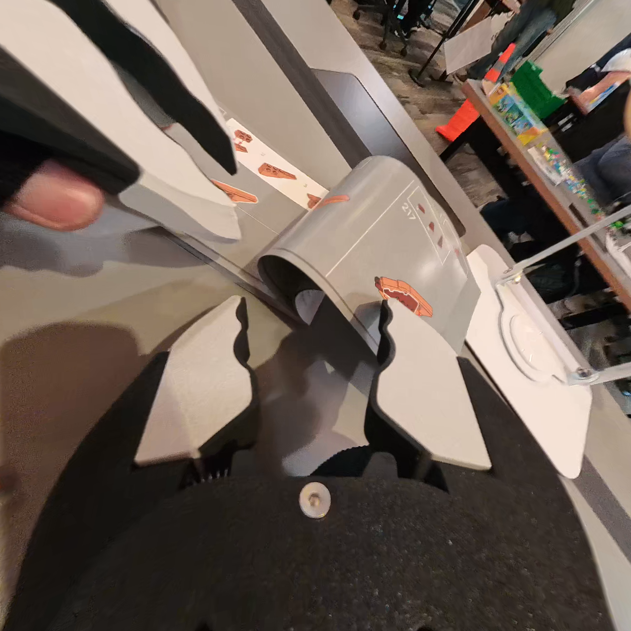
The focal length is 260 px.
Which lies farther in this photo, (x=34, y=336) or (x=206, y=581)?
(x=34, y=336)

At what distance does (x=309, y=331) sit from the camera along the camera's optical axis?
0.179 meters

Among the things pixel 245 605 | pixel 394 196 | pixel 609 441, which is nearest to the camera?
pixel 245 605

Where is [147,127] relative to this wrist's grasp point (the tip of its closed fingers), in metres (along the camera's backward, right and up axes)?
(0.061, -0.052, 0.050)

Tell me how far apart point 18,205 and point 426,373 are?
0.421 ft

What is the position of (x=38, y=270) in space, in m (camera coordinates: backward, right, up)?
(-0.124, -0.129, 0.021)

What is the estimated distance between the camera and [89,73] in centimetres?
7.0

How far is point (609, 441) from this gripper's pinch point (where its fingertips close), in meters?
0.411

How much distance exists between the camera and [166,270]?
15.0cm

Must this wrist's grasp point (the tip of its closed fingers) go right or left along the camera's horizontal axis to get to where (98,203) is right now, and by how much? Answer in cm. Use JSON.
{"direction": "left", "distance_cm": 6.7}

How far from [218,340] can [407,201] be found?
150 millimetres

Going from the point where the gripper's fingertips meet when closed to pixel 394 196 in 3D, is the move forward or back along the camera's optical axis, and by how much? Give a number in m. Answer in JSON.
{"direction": "forward", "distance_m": 0.025}

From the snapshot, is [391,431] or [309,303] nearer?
[391,431]

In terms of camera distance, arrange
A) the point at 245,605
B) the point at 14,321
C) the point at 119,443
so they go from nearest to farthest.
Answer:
1. the point at 245,605
2. the point at 119,443
3. the point at 14,321

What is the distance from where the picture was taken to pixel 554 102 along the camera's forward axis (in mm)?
1303

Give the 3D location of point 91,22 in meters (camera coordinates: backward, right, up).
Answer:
(-0.086, -0.072, 0.095)

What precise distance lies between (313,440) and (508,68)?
5.589m

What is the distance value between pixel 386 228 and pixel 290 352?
9.6cm

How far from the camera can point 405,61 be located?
295.3 centimetres

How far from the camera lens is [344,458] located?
15.8cm

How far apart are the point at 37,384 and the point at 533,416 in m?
0.361

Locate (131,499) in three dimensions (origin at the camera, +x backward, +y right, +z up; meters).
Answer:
(-0.052, -0.036, -0.036)

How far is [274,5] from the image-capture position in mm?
317

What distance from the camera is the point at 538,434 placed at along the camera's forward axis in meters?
0.247

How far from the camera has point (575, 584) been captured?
0.144 feet

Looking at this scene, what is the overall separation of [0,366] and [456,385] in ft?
0.564
